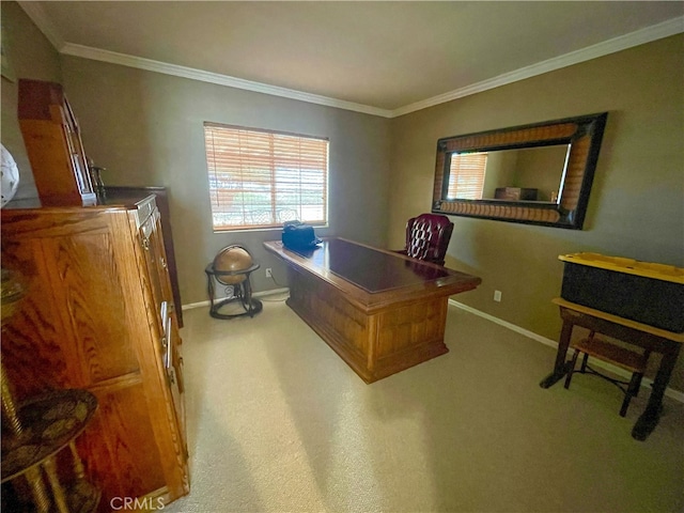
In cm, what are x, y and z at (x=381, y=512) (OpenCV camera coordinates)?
(17, 113, 119)

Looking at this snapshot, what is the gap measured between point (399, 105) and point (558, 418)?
12.1 feet

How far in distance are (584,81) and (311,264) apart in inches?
105

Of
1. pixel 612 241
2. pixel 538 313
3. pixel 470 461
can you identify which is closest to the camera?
pixel 470 461

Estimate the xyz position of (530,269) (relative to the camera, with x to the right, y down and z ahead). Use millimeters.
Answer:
(1840, 130, 2631)

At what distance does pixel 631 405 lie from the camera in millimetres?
1797

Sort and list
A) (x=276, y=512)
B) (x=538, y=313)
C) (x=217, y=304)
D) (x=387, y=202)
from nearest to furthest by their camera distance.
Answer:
(x=276, y=512), (x=538, y=313), (x=217, y=304), (x=387, y=202)

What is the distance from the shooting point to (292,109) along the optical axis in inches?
129

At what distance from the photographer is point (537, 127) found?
2.46 metres

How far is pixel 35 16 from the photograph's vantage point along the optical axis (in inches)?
70.2

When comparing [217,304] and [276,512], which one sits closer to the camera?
[276,512]

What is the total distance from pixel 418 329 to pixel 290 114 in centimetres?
284

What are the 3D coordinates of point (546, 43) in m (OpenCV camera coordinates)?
(1.56, -1.62, 2.05)

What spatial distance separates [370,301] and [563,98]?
243 cm

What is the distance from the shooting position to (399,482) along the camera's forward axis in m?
1.32

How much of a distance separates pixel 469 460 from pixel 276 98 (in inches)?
145

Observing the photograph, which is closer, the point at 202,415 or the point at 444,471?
the point at 444,471

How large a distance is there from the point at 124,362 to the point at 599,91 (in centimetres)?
346

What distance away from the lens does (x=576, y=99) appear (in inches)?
87.2

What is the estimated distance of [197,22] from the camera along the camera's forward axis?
1.90 meters

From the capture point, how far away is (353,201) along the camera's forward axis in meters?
3.99

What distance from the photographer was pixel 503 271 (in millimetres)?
2857

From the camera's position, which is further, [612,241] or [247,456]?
[612,241]
